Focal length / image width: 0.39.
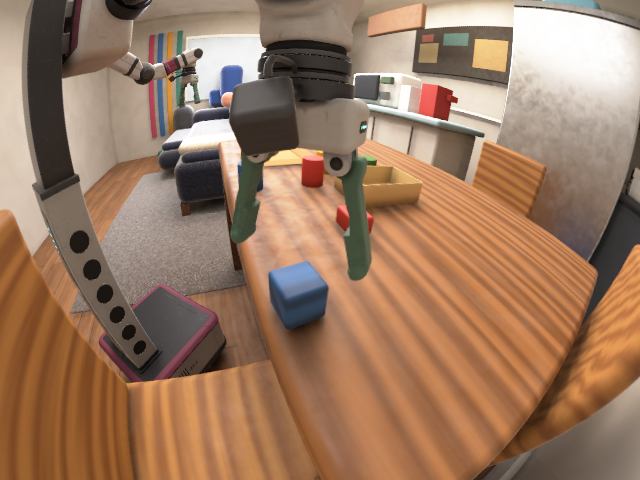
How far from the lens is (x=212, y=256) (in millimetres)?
1520

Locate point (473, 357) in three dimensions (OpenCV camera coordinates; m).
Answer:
(0.176, 0.135, 0.226)

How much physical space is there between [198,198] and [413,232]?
1.89 m

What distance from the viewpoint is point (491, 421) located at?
0.516 ft

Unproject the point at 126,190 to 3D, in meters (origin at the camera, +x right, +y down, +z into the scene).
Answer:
(-2.420, -0.619, 2.419)

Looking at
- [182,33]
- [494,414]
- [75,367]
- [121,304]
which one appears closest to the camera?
[494,414]

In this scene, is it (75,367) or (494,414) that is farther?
(75,367)

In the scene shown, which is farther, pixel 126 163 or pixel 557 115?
pixel 126 163

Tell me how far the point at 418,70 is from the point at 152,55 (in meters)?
4.38

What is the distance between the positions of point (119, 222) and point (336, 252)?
2.34 metres

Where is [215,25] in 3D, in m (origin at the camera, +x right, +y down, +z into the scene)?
(-1.859, -3.816, 2.988)

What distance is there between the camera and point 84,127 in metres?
2.18

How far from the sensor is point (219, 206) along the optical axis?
2.12 meters

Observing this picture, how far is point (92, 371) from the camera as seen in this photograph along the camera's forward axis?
0.25 m

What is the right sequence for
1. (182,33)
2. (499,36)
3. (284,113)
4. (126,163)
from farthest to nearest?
(126,163), (182,33), (499,36), (284,113)

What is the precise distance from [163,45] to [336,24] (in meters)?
5.07

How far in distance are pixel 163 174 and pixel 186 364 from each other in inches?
119.13

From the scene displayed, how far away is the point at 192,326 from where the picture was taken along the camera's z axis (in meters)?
0.80

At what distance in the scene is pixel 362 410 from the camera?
7.18 inches

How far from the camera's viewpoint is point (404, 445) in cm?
15.2

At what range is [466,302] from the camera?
302 millimetres

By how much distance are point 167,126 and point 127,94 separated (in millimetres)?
1076

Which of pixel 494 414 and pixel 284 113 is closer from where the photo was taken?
pixel 284 113
